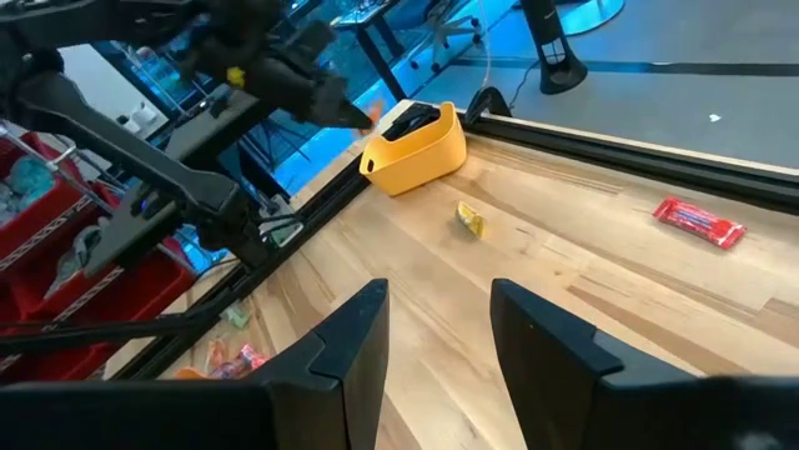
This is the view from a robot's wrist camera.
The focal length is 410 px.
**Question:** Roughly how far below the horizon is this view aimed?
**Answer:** about 34°

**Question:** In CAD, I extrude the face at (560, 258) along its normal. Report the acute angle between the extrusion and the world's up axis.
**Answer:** about 0°

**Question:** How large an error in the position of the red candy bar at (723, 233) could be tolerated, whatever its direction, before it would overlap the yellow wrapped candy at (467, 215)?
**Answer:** about 167 millimetres

